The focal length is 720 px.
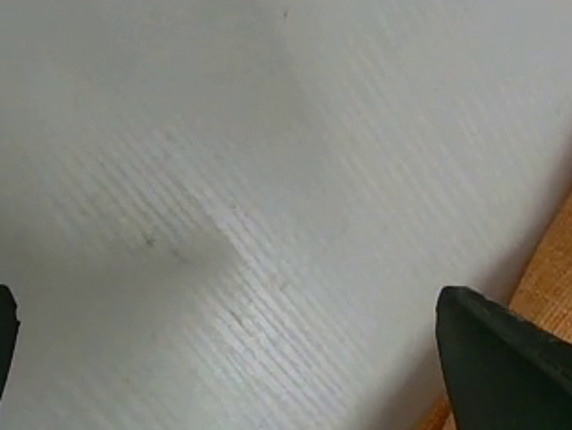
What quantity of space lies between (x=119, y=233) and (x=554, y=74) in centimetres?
15.6

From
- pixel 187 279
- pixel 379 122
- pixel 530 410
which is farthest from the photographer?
pixel 379 122

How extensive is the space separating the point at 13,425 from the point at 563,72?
20.1 centimetres

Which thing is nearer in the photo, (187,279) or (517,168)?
(187,279)

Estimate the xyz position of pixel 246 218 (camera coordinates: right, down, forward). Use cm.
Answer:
(-1.1, 0.1, 19.0)

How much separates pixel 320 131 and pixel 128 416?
0.296 feet

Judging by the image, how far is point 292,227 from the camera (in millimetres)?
197

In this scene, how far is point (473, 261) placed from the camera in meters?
0.229

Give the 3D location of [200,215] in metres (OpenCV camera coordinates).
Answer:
(-0.022, 0.000, 0.184)

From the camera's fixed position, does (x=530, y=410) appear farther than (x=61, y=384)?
No

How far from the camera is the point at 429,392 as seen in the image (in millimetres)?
223

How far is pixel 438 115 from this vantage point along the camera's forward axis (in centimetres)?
22.0

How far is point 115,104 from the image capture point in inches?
6.78

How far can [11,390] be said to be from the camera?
16.3cm

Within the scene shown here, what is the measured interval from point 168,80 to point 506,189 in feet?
0.386

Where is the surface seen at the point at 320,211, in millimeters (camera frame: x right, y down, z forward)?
(9, -1, 201)

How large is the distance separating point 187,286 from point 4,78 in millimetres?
66

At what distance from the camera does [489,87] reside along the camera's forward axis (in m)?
0.230

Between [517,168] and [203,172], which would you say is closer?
[203,172]

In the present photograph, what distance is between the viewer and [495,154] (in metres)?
0.232

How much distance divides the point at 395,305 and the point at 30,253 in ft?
0.348

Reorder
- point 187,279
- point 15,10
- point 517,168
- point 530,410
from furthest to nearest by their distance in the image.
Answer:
point 517,168 > point 187,279 > point 15,10 > point 530,410

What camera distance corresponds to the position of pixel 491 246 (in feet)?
0.764
